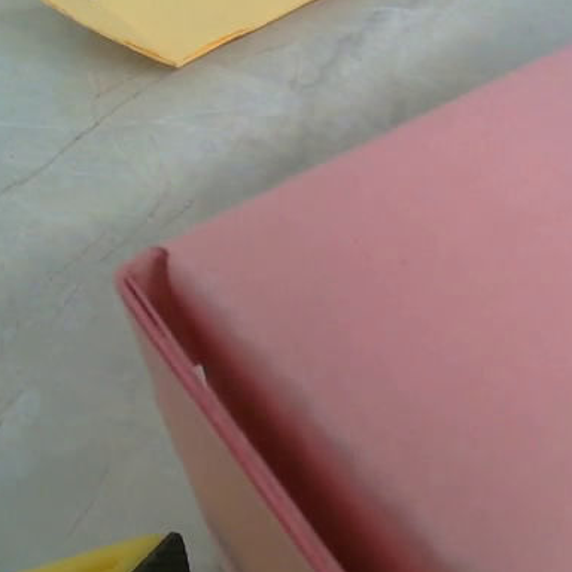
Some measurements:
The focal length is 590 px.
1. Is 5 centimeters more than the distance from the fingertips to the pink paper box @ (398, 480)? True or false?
true
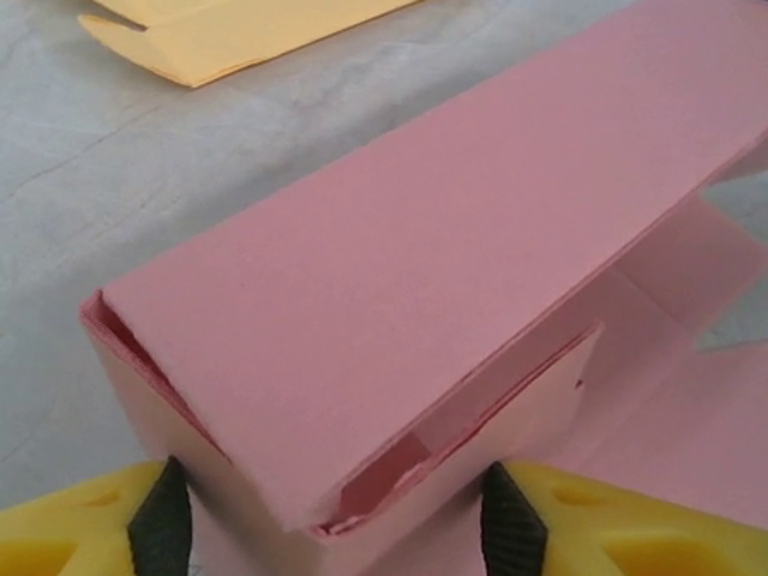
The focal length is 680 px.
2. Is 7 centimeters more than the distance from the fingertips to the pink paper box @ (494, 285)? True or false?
true
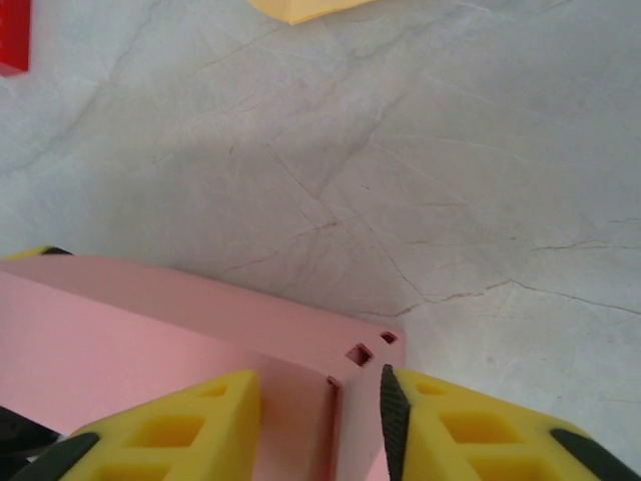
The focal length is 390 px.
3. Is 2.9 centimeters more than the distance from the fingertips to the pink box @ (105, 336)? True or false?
false
